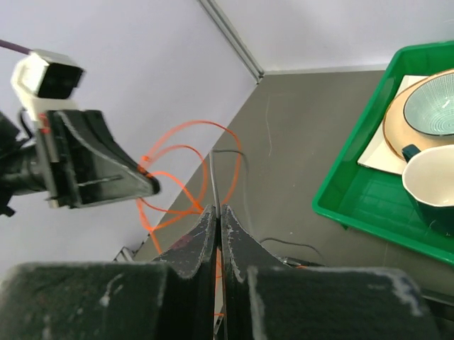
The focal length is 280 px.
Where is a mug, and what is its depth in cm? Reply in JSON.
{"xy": [428, 175], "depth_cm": 32.1}
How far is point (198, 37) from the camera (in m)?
0.825
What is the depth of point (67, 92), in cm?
29.7
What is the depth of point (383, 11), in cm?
53.6
